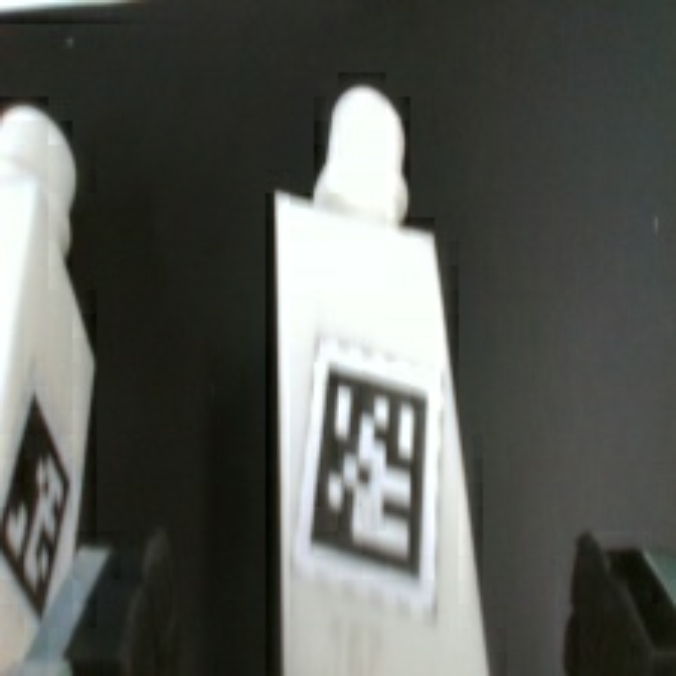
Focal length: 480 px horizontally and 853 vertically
d(the surface at [390, 583], the surface at [282, 442]):
1.0 inches.
the surface at [330, 580] range from camera:
3.3 inches.
far object the surface at [505, 206] vs the surface at [282, 442]:
The surface at [505, 206].
the surface at [10, 605] depth value:
3.7 inches.
dist the surface at [10, 605] to the surface at [336, 650]:
2.6 inches.
depth to the surface at [336, 650]:
3.2 inches.
straight-line distance the surface at [212, 360] to the surface at [330, 580]:
2.5 inches.
depth gap the surface at [212, 360] vs the surface at [390, 583]:
2.0 inches.
